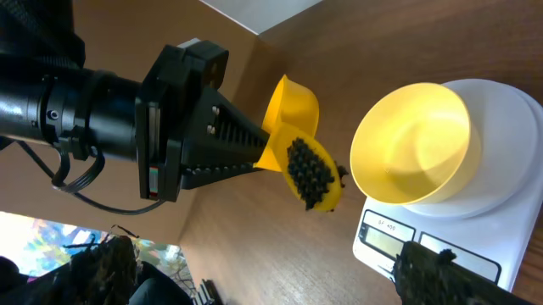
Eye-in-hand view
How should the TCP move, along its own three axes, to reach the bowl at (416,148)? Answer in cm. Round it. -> 15 cm right, 5 cm down and 19 cm forward.
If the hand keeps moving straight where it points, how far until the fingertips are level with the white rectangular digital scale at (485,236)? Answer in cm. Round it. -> 11 cm.
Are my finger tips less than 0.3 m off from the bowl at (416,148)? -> Yes.
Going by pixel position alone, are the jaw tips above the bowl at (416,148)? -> No.
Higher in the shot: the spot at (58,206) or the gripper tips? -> The spot at (58,206).
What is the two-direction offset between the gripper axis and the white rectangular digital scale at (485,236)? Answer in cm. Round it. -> 18 cm right and 9 cm down.
